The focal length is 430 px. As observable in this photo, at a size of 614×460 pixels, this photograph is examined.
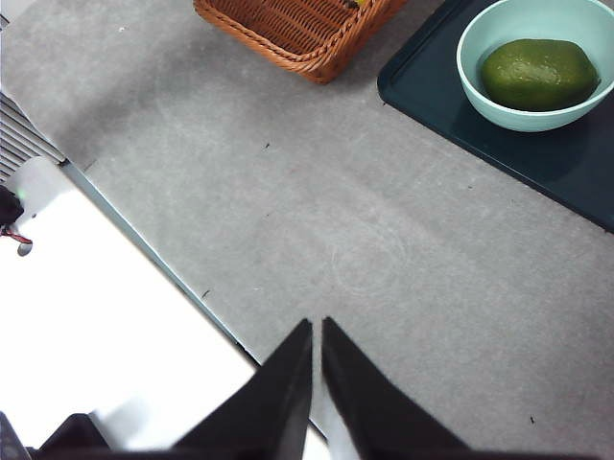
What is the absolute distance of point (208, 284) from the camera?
395 millimetres

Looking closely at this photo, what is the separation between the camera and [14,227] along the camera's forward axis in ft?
1.591

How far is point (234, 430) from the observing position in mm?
71

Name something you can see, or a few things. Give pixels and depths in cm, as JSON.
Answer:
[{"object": "teal bowl", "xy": [534, 57], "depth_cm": 33.0}, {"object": "wicker basket", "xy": [298, 29], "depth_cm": 47.4}]

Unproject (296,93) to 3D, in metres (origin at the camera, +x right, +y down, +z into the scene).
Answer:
(-0.018, -0.141, 0.451)

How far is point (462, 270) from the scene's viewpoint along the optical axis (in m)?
0.341

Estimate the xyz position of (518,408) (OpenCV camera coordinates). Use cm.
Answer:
(13.9, 12.3, 29.8)

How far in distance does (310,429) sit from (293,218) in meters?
0.177

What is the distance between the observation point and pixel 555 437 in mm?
286

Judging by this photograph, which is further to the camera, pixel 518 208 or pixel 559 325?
pixel 518 208

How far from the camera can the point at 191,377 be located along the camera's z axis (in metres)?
0.366

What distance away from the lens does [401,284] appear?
34.9cm

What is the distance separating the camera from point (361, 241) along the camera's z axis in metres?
0.371

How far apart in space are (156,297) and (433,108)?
311 millimetres

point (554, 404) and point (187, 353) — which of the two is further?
point (187, 353)

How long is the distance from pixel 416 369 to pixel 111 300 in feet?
0.943

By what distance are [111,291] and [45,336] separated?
7.7cm

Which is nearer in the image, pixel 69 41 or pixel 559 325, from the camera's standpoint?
pixel 559 325
